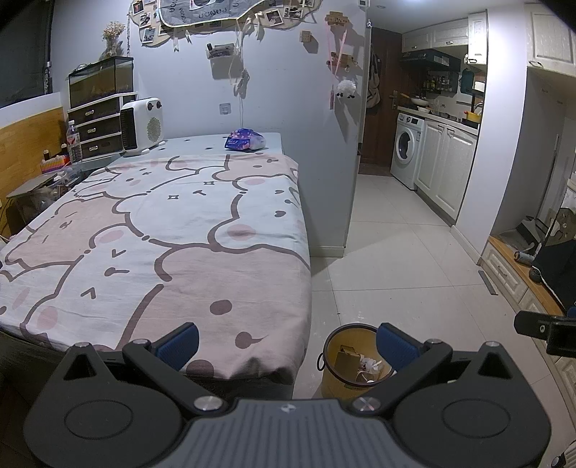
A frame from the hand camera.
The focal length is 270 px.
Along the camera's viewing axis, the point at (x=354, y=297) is 140.5cm out.
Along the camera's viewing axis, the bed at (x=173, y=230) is 42.2cm out.
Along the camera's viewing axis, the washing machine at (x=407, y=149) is 264.3cm out.
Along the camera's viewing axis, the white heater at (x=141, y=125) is 87.6cm out.
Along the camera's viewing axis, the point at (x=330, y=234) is 161.1cm out.
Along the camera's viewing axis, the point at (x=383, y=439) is 4.7cm out.
